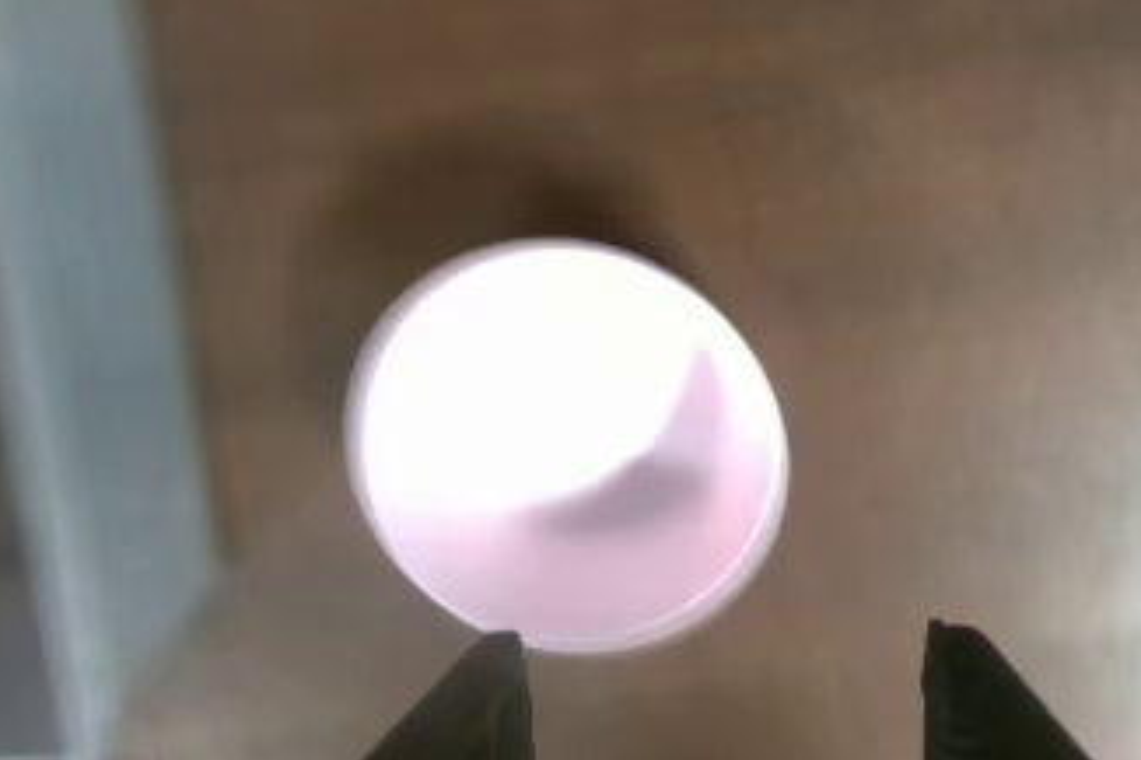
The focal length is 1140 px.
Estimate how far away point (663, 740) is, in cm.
39.0
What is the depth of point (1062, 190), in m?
0.35
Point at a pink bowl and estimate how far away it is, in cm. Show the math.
Location: (565, 439)
Edge pixels: (348, 446), (785, 446)
Apparent size = 785 - 348 = 437 px
Real size ~ 13.4 cm
Depth = focal length * real size / apparent size = 1140 * 13.4 / 437 = 35.0 cm
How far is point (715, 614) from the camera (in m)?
0.38
